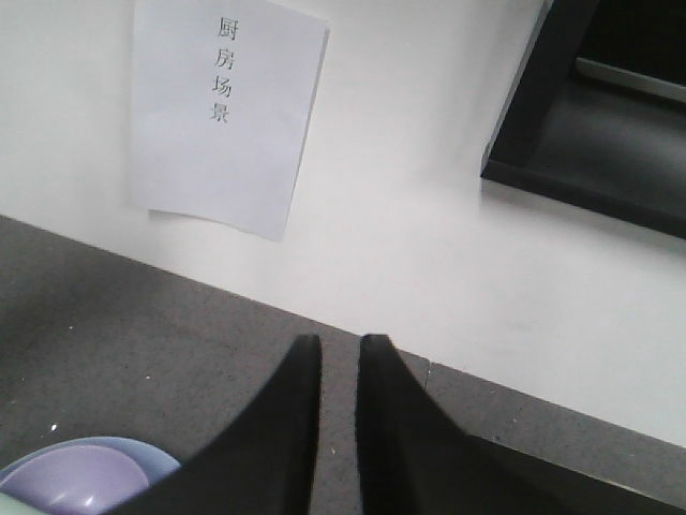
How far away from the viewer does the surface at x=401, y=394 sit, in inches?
3.5 in
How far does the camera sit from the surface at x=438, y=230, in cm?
63.8 cm
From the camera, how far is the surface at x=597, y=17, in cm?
45.4 cm
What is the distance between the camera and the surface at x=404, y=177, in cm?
61.6 cm
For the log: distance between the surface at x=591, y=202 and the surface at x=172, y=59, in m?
0.472 m
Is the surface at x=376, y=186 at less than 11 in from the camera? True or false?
False
